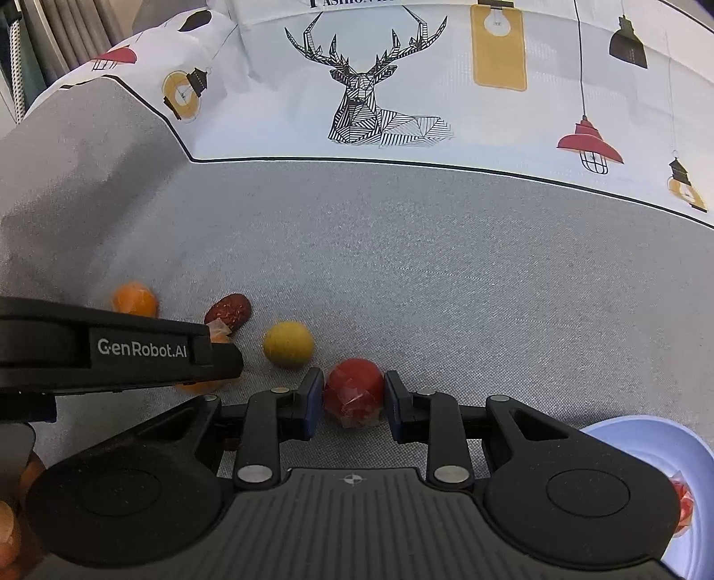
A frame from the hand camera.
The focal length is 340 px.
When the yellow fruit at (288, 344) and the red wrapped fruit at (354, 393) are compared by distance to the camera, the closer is the red wrapped fruit.
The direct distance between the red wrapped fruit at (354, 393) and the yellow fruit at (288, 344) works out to 5.7 cm.
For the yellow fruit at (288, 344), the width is 3.0 cm.
